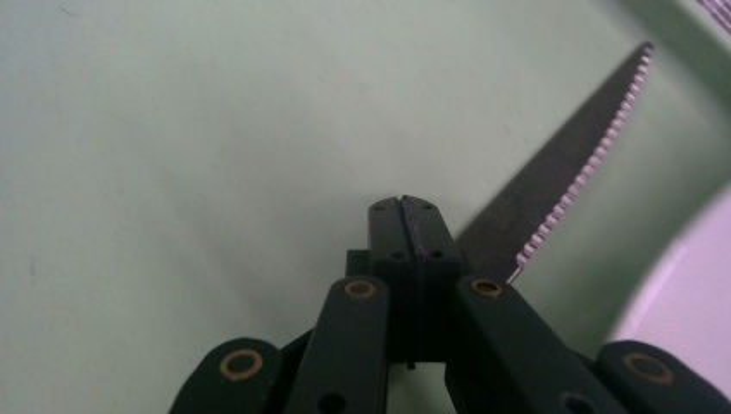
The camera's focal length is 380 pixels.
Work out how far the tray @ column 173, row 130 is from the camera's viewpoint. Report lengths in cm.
Approximately 12.5 cm.
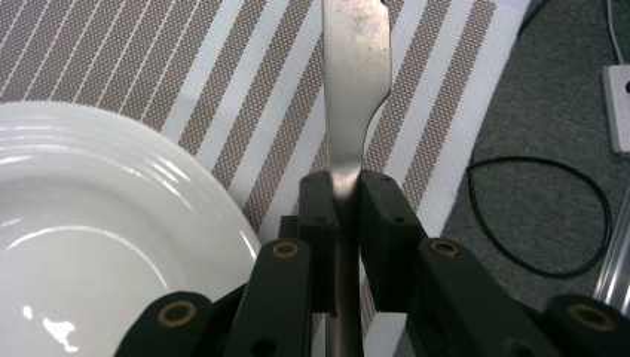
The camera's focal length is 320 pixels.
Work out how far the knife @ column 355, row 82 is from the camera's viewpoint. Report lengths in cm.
Approximately 9.8 cm.
